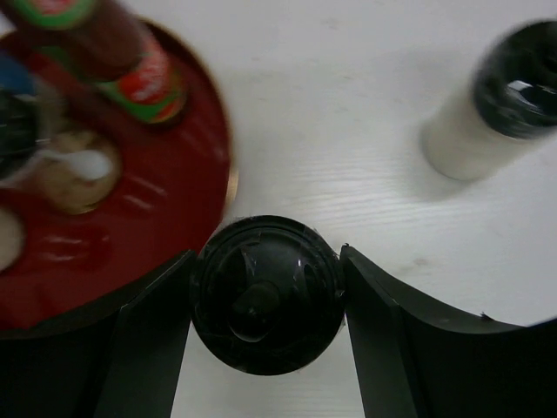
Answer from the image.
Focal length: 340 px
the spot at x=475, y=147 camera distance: 215 millimetres
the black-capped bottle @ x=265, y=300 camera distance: 111 millimetres
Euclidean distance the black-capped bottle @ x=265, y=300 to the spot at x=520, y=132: 166 millimetres
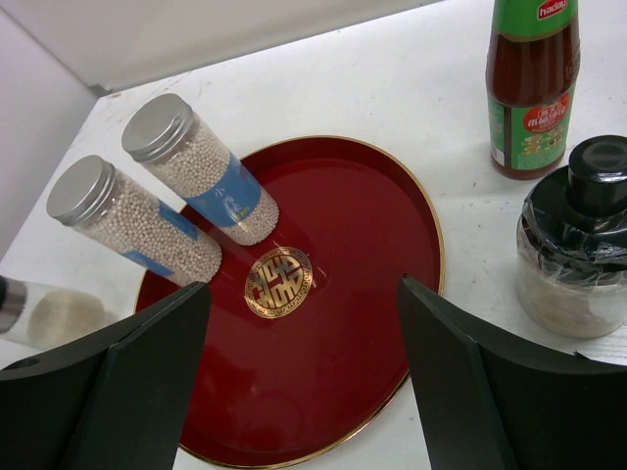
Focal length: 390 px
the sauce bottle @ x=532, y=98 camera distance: 233 millimetres
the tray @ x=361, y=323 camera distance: 301 millimetres
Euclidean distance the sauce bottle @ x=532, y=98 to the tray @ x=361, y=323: 193 millimetres
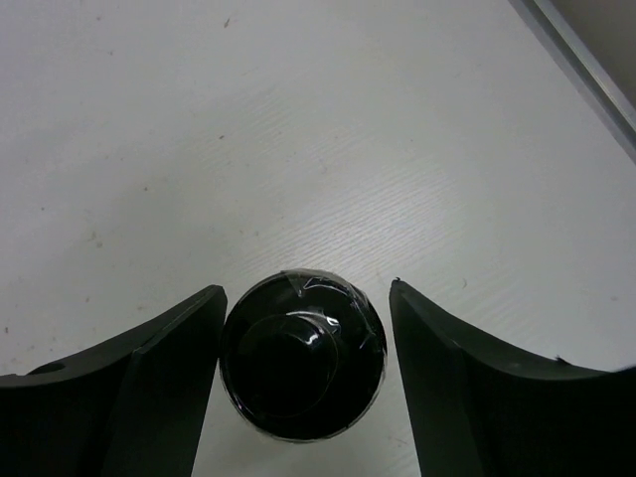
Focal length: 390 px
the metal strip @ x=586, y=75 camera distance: 275 millimetres
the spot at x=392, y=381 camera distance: 232 millimetres
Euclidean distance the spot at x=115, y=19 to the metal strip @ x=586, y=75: 345 millimetres
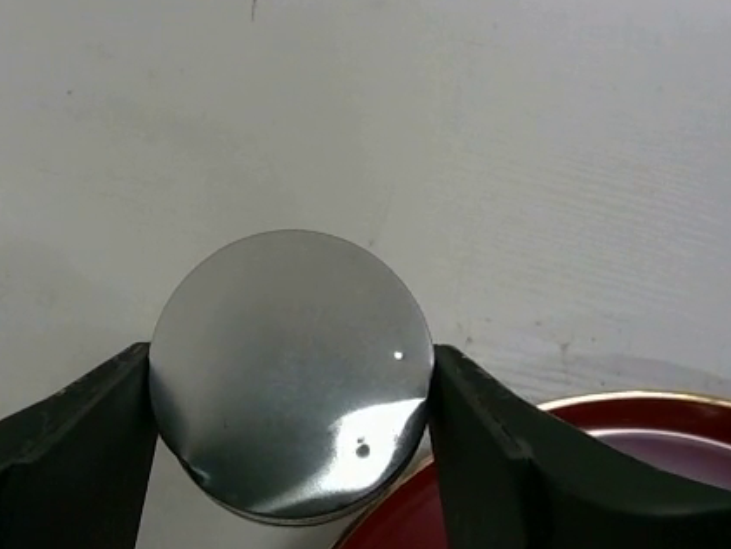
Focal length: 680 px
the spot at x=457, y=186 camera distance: 307 millimetres
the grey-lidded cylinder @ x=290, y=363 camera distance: 132 millimetres
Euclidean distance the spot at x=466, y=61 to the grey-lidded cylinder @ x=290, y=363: 234 millimetres
